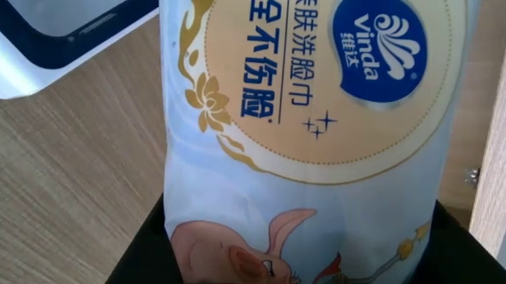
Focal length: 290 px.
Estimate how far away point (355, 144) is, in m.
0.066
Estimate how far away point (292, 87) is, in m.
0.064
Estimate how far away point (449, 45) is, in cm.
6.2
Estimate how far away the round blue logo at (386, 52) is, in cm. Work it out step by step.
Physical size: about 2.0 cm
Edges: (338, 52), (427, 52)
Apparent size = 427 - 338 = 89 px
Distance = focal length * physical size / apparent size = 290 * 2.0 / 89 = 6.5 cm
